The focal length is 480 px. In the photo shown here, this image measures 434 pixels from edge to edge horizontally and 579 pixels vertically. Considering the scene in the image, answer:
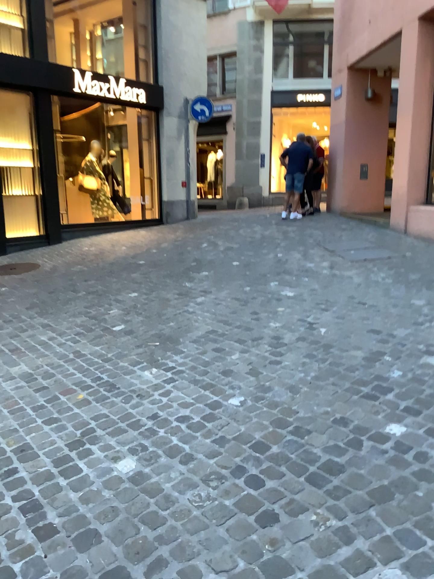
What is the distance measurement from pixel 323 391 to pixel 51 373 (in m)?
1.82

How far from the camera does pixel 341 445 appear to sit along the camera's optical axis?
2162mm

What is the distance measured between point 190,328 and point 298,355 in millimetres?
1086

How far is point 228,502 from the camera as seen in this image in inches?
73.1

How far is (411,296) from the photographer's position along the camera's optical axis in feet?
13.9

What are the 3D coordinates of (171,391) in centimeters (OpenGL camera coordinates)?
(-26, -64, -286)

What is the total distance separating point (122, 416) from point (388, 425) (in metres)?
1.37

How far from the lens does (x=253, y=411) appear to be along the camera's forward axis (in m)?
2.54

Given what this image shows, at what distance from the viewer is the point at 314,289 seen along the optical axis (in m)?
4.75

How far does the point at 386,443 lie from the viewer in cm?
215

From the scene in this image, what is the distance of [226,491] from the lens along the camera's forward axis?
1.92 m

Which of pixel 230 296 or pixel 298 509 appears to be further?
pixel 230 296

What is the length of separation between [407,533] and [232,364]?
167 centimetres

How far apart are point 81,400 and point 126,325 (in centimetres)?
139

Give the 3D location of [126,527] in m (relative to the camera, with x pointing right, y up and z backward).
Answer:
(-0.33, -0.90, -1.77)

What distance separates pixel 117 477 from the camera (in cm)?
207

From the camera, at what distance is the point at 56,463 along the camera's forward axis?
2205 millimetres

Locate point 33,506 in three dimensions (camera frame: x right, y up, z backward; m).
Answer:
(-0.73, -0.89, -1.92)

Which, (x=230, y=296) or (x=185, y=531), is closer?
(x=185, y=531)

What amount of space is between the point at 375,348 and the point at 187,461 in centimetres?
163
